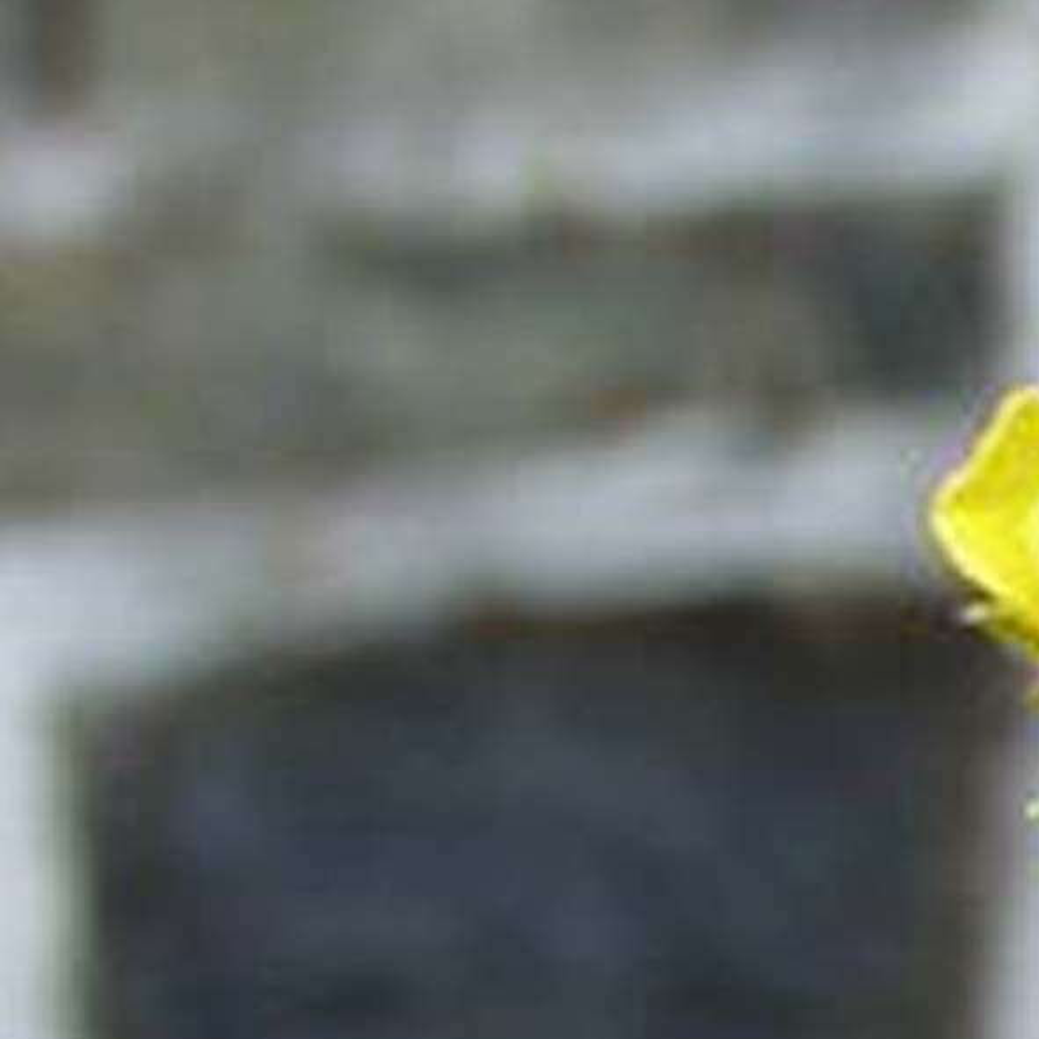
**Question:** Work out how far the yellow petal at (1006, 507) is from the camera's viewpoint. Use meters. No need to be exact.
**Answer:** 0.48 m

